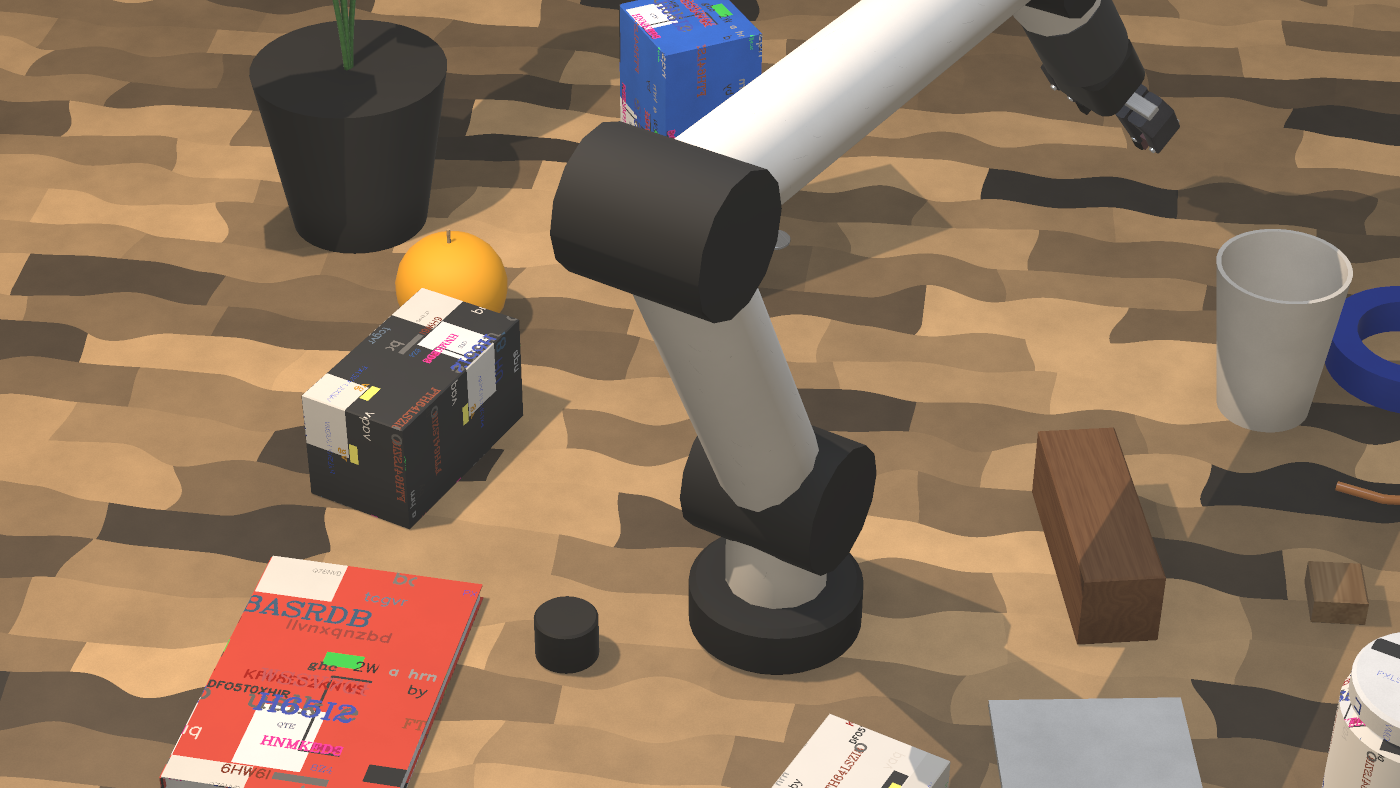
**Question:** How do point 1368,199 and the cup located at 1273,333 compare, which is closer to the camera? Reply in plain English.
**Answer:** In the comparison between point 1368,199 and the cup located at 1273,333, the closer to the camera is the cup located at 1273,333.

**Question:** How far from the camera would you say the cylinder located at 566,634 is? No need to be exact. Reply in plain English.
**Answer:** The cylinder located at 566,634 is at a depth of 5 feet.

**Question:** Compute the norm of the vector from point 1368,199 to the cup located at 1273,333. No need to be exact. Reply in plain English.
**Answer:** Point 1368,199 and the cup located at 1273,333 sit about 1 foot from each other.

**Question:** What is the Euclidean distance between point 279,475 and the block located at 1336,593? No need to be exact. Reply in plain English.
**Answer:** Measured point to point, point 279,475 and the block located at 1336,593 are 2 feet apart.

